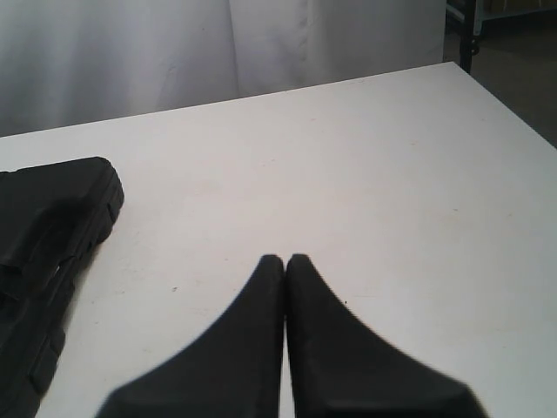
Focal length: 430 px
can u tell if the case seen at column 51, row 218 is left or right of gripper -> left
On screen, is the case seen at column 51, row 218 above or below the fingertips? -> above
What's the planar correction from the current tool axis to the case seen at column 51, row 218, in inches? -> left: 8.2; down: 3.5
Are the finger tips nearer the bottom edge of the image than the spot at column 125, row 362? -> no
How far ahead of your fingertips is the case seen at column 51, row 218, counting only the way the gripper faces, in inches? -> 10.5
